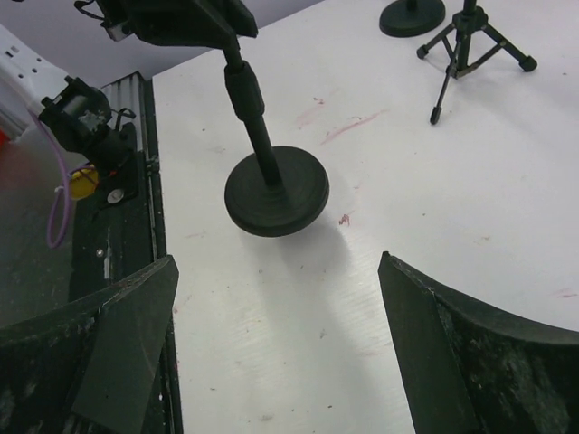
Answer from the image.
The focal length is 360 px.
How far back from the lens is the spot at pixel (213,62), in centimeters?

72.5 cm

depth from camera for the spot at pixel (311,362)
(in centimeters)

34.9 cm

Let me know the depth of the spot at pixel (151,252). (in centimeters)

48.7 cm

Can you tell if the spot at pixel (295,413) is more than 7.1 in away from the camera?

yes

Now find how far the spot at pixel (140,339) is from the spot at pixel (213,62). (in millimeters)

718 mm

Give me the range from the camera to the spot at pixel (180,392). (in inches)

14.5 in

